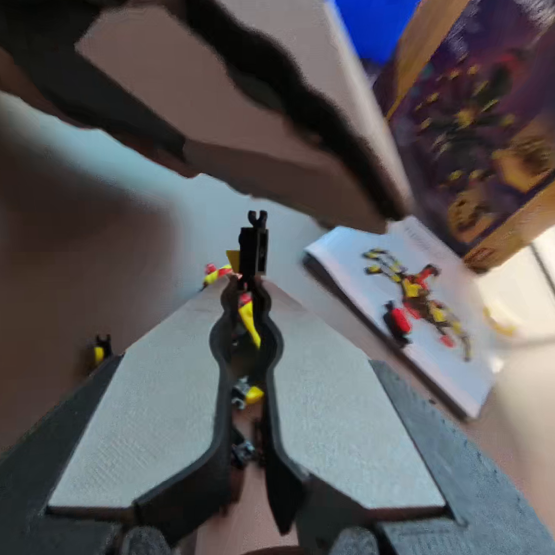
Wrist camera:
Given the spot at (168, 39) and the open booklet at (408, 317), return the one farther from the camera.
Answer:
The open booklet at (408, 317) is further.
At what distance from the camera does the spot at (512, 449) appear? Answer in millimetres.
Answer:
230 mm or so.
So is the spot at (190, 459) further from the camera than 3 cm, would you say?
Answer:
yes
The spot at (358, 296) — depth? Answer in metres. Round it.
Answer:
0.25 m or so.
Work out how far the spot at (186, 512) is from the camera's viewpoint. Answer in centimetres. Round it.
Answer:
It's 6 cm away.
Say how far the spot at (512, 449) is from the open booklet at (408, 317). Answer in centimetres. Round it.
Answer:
Around 9 cm.
